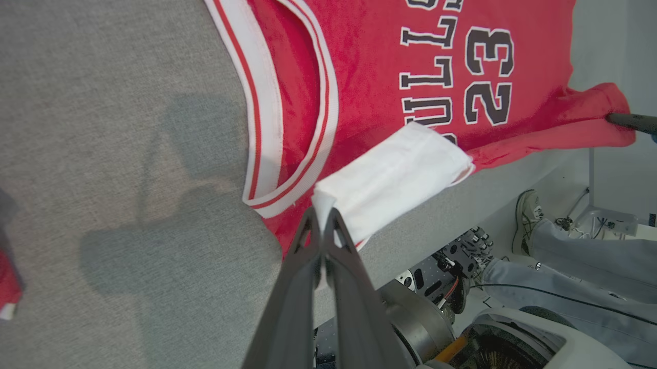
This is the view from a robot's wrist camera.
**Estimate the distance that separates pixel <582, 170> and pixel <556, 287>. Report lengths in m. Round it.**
0.96 m

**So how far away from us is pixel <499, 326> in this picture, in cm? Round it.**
36 cm

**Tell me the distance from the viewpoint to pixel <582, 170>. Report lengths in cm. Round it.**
125 cm

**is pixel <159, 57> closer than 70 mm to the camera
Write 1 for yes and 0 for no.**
0

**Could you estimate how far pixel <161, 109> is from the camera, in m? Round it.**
0.15 m

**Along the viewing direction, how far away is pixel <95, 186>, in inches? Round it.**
6 in

